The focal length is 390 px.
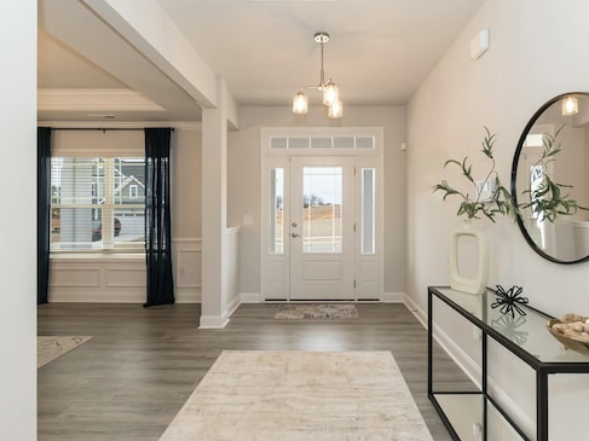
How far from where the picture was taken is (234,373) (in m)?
3.11

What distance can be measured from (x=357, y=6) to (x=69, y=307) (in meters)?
5.22

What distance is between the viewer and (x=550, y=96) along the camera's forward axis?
73.0 inches

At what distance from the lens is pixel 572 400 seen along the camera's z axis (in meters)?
1.69

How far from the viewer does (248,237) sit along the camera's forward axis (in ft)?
18.3

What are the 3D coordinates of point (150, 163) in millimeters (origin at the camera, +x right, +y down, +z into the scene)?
(-1997, -800, 5654)

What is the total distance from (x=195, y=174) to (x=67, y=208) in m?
1.93

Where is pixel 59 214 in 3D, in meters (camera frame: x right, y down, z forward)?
(-3.39, -0.09, 5.98)

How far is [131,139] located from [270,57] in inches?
118

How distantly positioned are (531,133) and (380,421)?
183cm

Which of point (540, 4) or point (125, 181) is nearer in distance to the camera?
point (540, 4)

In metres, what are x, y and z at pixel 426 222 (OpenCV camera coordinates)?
(1.45, 0.02, 4.23)

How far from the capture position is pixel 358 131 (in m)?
5.46

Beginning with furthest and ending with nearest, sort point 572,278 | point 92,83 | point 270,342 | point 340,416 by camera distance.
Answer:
point 92,83 > point 270,342 > point 340,416 > point 572,278

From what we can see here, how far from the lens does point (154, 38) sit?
2773 millimetres

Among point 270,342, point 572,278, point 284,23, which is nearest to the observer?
point 572,278

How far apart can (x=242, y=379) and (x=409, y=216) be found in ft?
10.2

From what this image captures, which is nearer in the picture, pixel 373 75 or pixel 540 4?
pixel 540 4

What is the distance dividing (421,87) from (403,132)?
3.40ft

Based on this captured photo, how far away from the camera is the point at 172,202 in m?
5.85

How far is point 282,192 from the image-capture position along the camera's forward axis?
219 inches

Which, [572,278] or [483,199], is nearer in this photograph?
[572,278]

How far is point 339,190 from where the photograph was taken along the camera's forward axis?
5.53 m
